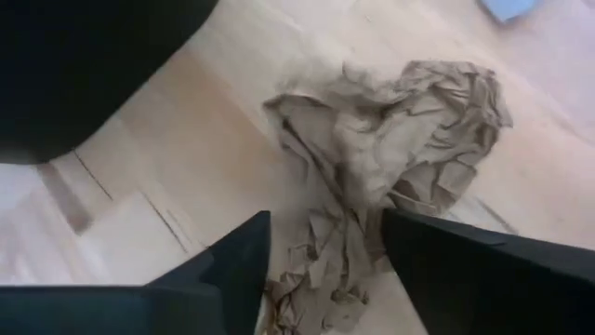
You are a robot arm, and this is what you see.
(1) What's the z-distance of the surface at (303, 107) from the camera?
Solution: 10.8 centimeters.
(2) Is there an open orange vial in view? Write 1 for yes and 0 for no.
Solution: 0
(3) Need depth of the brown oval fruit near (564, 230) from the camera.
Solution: This photo doesn't show any brown oval fruit.
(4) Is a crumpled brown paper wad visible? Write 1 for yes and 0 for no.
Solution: 1
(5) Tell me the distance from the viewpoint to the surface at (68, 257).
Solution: 11.8 centimeters.
